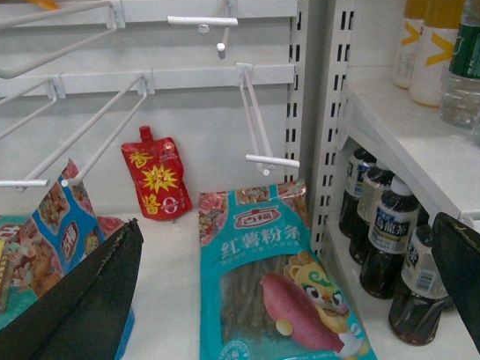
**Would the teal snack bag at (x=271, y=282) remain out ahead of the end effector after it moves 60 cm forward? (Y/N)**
N

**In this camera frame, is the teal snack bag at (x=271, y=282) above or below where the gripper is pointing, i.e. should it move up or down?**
Down, in the camera frame.

